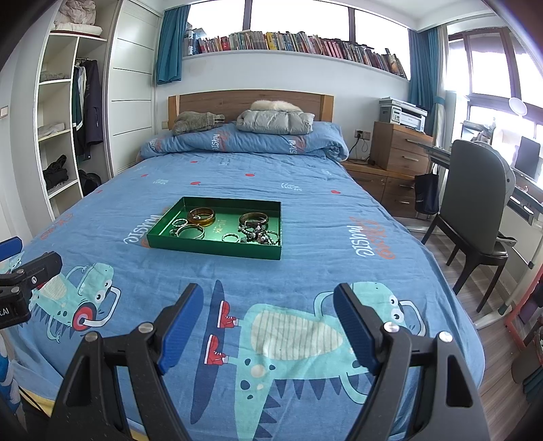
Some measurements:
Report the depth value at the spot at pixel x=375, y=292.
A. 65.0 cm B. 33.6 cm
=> B
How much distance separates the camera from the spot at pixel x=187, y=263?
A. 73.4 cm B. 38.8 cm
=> B
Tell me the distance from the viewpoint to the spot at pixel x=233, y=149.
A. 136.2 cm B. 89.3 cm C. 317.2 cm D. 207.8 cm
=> A
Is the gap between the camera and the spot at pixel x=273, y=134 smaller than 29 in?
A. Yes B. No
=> B
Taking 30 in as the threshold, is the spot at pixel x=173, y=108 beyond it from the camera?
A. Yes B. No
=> A
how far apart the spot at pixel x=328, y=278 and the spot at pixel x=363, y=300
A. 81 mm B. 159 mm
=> A
